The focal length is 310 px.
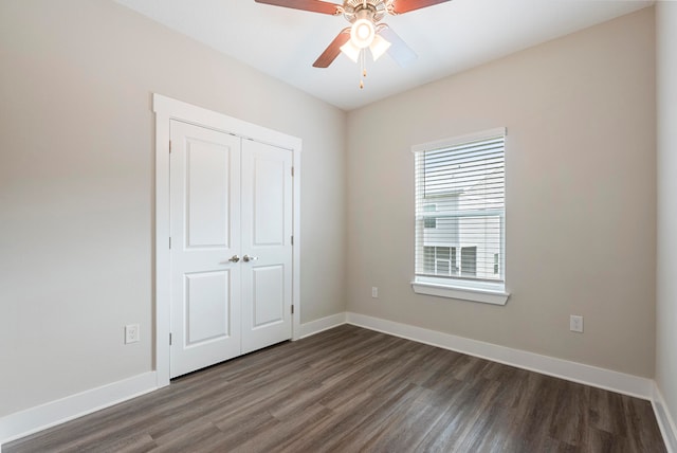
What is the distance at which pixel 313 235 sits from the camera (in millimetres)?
3695

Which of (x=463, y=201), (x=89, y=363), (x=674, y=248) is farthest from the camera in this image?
(x=463, y=201)

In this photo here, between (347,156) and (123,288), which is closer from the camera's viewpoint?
(123,288)

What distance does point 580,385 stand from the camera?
2371 mm

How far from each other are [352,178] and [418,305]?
5.75 ft

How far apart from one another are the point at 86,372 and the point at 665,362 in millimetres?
3622

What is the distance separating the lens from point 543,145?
2613 millimetres

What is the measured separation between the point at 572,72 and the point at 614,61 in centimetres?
25

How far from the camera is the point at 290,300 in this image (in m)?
3.40

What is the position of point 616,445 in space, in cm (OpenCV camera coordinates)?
(154, 121, 173)

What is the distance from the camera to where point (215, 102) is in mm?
2746

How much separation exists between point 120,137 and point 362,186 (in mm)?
2530

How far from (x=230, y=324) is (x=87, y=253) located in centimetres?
126

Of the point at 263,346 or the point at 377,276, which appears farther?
the point at 377,276

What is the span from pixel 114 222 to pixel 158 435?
1.38m

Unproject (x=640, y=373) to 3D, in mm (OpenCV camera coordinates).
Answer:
(2142, 1039, 2215)

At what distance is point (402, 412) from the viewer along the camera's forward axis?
205 centimetres

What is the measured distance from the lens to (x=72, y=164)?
200 centimetres

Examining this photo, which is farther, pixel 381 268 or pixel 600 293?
pixel 381 268

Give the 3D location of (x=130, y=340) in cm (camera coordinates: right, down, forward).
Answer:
(-149, 82, 224)

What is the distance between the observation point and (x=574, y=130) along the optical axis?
2.47 meters

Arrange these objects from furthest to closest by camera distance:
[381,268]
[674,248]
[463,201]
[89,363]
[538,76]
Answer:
[381,268] → [463,201] → [538,76] → [89,363] → [674,248]

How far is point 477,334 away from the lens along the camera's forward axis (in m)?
2.97
